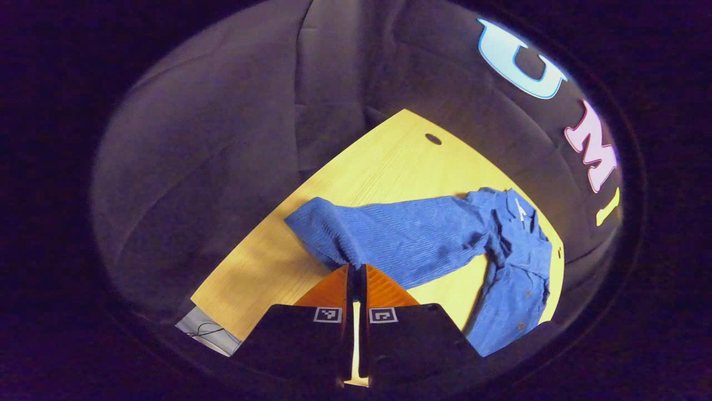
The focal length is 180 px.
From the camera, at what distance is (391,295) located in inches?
3.78

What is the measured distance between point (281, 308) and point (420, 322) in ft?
0.229

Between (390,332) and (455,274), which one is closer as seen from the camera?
(390,332)

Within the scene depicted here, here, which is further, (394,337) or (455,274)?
(455,274)

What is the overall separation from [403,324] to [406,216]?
0.188 meters

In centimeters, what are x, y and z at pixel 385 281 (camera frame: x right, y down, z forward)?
(2.1, 6.0, 11.4)

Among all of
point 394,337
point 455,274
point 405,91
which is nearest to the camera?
point 394,337

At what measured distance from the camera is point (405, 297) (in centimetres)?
9.3

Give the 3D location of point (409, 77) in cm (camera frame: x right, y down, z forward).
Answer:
(15.4, -42.4, 36.7)

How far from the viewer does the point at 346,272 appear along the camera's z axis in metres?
0.130

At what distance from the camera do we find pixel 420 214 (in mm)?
245

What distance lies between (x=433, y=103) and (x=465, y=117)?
0.365 feet

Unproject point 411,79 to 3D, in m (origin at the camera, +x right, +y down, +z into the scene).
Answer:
(0.160, -0.416, 0.373)

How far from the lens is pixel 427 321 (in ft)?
0.207

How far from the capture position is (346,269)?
5.28 inches

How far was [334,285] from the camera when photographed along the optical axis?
0.109m

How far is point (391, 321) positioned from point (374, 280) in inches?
1.93

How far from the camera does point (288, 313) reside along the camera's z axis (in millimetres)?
69

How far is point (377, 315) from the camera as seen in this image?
7.2 centimetres

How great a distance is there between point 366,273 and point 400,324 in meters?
0.066

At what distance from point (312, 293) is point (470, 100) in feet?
1.922

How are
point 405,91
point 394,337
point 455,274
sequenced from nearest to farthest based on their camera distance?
point 394,337 → point 455,274 → point 405,91
